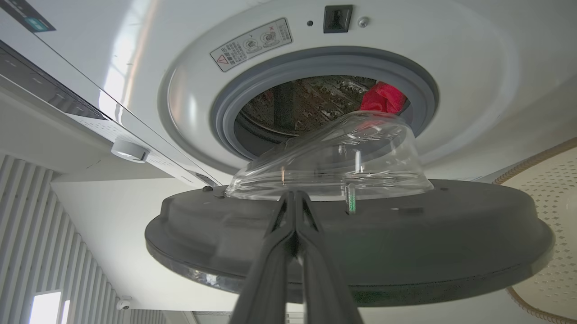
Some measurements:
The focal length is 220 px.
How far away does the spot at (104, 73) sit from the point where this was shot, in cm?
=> 21.5 cm
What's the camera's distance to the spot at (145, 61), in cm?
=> 20.5 cm
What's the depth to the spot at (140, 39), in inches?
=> 7.1 in
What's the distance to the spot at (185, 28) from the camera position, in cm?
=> 17.5 cm
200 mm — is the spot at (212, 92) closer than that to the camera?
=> no
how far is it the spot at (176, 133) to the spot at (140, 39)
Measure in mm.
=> 176 mm
